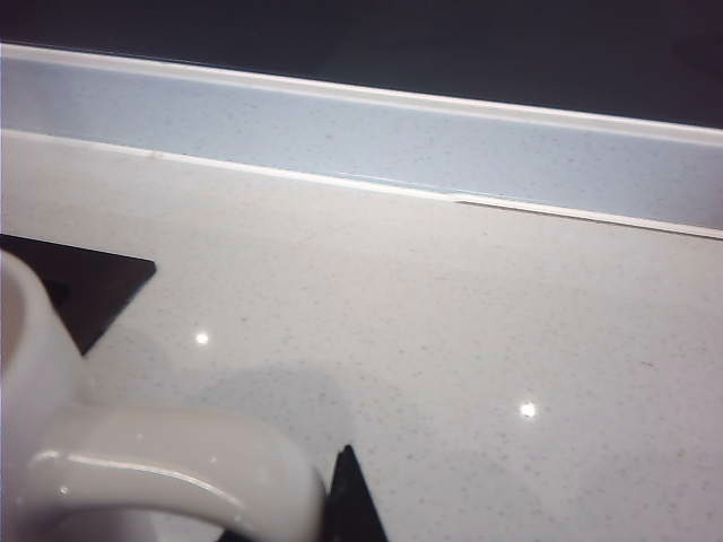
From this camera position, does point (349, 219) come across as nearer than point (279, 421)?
No

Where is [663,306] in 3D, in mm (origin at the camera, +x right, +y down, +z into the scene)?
(136, 17, 237)

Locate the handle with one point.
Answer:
[171,469]

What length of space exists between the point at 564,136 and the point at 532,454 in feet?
0.56

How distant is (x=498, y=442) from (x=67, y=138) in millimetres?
325

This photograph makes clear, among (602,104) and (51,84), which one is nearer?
(602,104)

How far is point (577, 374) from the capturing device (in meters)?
0.20

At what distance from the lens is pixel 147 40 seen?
304mm

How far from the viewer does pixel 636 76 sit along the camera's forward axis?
26.3 cm

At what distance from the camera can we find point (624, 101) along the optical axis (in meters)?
0.27

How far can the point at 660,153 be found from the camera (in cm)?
26.8

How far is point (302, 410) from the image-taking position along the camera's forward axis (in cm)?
18.4

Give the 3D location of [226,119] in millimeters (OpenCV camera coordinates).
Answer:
(-84, -89, 305)

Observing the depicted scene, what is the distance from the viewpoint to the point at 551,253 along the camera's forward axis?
0.876 ft

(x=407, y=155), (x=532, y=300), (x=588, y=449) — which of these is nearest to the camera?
(x=588, y=449)

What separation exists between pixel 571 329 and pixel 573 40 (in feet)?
0.48

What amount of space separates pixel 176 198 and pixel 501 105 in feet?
0.61

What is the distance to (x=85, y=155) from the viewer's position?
327 millimetres
